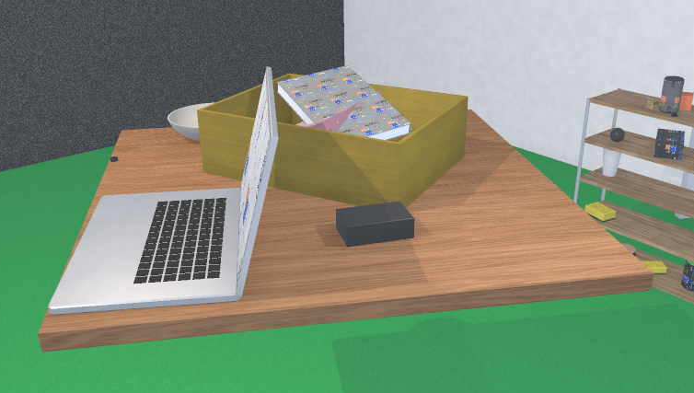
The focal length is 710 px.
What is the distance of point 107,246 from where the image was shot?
102.0cm

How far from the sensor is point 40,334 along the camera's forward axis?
0.845m

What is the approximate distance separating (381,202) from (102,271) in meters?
0.439

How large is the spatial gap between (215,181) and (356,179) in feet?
0.917

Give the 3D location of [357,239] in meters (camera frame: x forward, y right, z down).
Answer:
(1.032, 0.015, 0.063)

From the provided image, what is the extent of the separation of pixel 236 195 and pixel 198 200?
0.063 m

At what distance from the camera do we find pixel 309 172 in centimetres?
119.0

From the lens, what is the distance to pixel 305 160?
3.891 feet

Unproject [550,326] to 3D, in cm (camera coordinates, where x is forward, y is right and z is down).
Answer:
(247.6, 71.7, 45.6)

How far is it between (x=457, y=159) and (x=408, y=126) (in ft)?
0.501

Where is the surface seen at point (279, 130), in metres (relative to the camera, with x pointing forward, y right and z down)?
(1.189, -0.114, -0.112)

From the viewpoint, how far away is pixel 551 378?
221.3 cm

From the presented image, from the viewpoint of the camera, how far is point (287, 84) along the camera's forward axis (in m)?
1.319

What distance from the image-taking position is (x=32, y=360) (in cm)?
233.3

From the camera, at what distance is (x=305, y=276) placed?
0.957 metres

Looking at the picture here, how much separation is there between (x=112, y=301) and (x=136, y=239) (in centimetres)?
17.0

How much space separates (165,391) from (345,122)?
4.344 feet

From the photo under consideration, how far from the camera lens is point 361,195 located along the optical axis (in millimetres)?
1155

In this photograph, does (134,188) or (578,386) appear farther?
(578,386)
